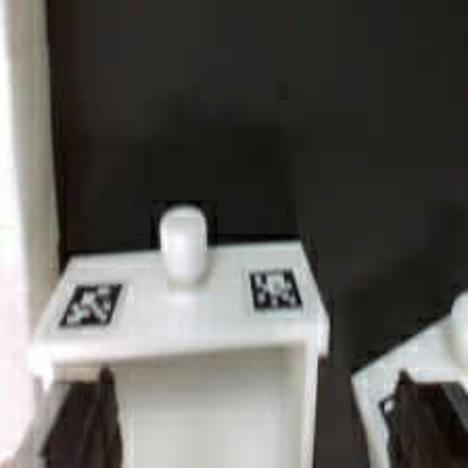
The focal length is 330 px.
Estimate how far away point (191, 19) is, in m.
0.143
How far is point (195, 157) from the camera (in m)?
0.156
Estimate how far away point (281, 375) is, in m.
0.186
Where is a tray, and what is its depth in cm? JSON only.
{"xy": [189, 345], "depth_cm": 12.6}
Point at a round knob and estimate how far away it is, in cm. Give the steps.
Position in the image: (184, 241)
Opposite edges: (161, 245), (205, 245)
Apparent span = 205 - 161 = 44 px
True span ≈ 1.8 cm
Distance = focal length * true span / apparent span = 330 * 1.8 / 44 = 13.5 cm
